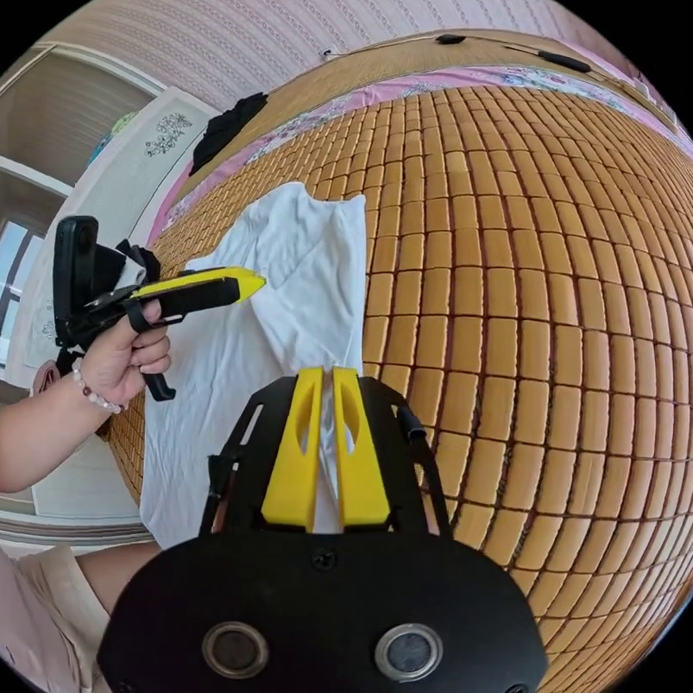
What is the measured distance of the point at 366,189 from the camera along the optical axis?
0.26 metres

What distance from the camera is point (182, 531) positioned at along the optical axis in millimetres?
228

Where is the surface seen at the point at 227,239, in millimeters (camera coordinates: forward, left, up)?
(360, 198, 187)

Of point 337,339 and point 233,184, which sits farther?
point 233,184

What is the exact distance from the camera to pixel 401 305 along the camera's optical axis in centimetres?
19.6

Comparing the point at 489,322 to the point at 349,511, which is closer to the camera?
the point at 349,511

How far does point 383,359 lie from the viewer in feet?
0.62

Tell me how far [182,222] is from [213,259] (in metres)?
0.51

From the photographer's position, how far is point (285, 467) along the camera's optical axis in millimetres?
66

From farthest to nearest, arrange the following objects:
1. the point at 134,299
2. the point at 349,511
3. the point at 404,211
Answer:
1. the point at 404,211
2. the point at 134,299
3. the point at 349,511

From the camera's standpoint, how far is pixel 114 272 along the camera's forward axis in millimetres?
432

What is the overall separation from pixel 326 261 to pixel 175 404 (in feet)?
0.99

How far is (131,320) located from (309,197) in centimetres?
25.9

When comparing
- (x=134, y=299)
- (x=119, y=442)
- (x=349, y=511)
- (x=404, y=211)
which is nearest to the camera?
(x=349, y=511)

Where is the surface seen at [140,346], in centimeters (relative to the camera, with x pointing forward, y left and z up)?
(16.9, 18.6, 0.4)

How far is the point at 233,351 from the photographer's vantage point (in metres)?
0.28

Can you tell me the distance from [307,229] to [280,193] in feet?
0.32

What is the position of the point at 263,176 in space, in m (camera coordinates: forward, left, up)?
(0.420, 0.162, 0.361)

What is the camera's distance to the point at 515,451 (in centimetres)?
12.3

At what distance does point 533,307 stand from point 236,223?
0.42 metres

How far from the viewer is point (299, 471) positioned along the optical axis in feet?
0.21

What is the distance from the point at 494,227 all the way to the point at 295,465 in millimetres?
224

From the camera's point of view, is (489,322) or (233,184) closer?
(489,322)
